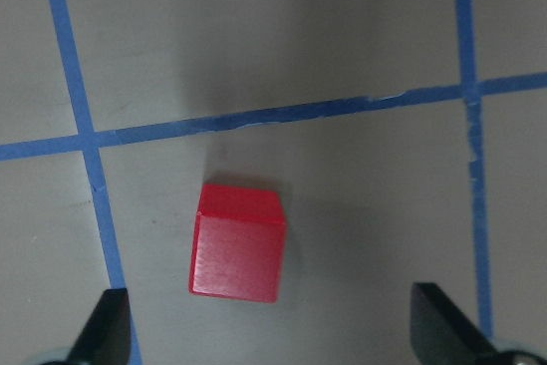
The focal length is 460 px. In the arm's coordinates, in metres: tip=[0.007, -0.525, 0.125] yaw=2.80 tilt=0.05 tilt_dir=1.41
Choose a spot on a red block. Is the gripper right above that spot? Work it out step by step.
Red block: pixel (240, 222)
Going straight down, the gripper lands at: (253, 206)
Offset right in the picture ≈ -0.007 m
Offset up in the picture ≈ -0.005 m
Picture right, in the arm's axes = (cos(yaw), sin(yaw)) = (cos(2.80), sin(2.80)) = (-0.942, 0.335)
Picture up, in the arm's axes = (-sin(yaw), cos(yaw)) = (-0.335, -0.942)
Move = offset right · picture right + offset up · picture up = -0.007 · (-0.942, 0.335) + (-0.005) · (-0.335, -0.942) = (0.008, 0.002) m
New position = tip + move = (0.007, -0.525) + (0.008, 0.002) = (0.015, -0.523) m
Length of the move = √(0.008² + 0.002²) = 0.008 m
Lined up (within 0.02 m)? 0.008 < 0.02, so yes
